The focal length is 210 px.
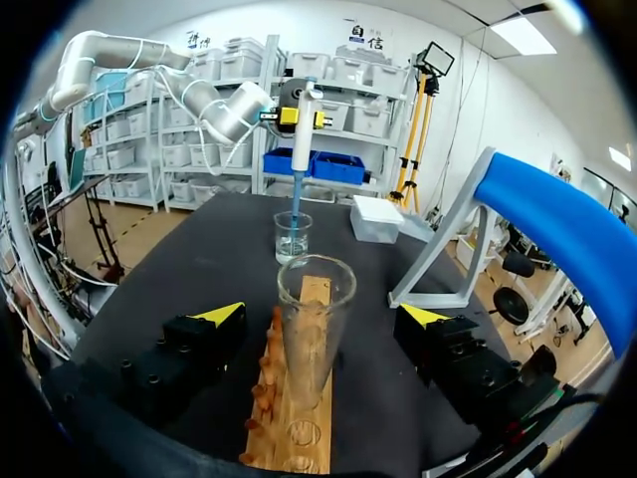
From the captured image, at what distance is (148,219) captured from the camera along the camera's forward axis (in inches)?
69.65

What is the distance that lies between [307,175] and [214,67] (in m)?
1.39

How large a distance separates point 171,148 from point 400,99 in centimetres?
215.5

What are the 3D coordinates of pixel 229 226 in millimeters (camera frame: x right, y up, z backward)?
(-221, 15, -462)

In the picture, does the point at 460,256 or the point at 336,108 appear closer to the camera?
the point at 336,108

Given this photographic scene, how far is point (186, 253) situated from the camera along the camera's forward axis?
0.35 m

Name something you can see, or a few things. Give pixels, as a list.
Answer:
- tube (316, 330)

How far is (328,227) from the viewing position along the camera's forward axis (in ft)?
1.71

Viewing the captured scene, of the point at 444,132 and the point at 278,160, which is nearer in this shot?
the point at 278,160

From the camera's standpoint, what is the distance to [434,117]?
1.85m

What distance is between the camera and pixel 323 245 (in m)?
0.45

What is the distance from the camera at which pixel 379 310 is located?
0.31 m

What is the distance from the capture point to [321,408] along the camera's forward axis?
0.353ft

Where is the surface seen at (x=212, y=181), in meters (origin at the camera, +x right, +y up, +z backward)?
(-1.180, 0.548, -1.981)

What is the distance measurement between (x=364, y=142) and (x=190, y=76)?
191.8cm

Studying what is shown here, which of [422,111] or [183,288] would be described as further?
[422,111]

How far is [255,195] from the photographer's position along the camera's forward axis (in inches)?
25.34

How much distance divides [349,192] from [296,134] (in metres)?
2.01
